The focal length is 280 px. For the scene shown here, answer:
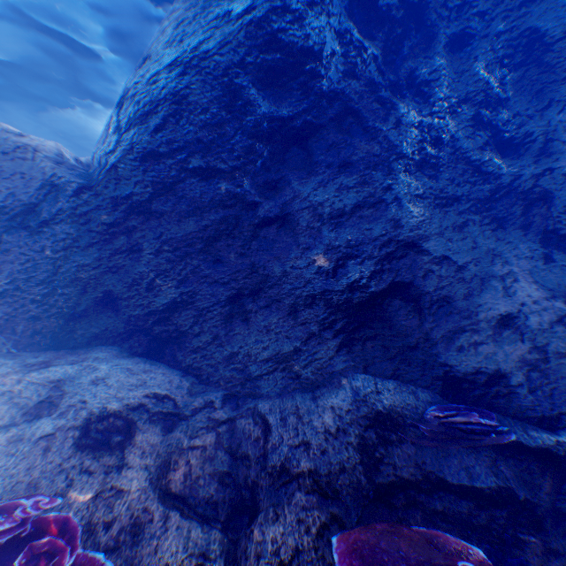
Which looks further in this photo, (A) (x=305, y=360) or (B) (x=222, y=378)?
(B) (x=222, y=378)

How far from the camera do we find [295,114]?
4.14m

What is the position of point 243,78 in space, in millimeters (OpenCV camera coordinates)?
(-541, -2815, 3891)

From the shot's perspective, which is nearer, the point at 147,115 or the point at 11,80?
the point at 147,115

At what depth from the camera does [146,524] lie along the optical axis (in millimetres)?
2342

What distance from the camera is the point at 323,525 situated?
7.82 ft

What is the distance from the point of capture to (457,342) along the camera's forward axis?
368cm

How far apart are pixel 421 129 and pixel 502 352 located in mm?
3491

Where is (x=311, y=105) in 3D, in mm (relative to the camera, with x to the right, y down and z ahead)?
(422, -2604, 4156)

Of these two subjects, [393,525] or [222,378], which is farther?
[222,378]

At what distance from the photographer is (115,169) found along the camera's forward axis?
380 centimetres

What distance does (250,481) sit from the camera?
116 inches

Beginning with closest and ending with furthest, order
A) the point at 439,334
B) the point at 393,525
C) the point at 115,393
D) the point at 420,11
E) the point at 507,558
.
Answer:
the point at 393,525, the point at 507,558, the point at 115,393, the point at 439,334, the point at 420,11

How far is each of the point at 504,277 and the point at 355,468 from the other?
3.27m

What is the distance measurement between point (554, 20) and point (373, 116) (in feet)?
11.1

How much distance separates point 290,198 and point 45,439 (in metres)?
3.95

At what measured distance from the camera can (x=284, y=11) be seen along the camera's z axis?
12.4ft

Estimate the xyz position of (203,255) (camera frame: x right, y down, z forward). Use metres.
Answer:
(-1.12, -0.40, 4.02)

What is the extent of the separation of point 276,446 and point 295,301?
169 centimetres

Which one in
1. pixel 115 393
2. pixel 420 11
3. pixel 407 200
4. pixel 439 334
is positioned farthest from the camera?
pixel 420 11

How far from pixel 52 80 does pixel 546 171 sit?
1256cm

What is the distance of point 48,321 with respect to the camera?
378cm

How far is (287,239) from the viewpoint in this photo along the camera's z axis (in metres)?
4.03
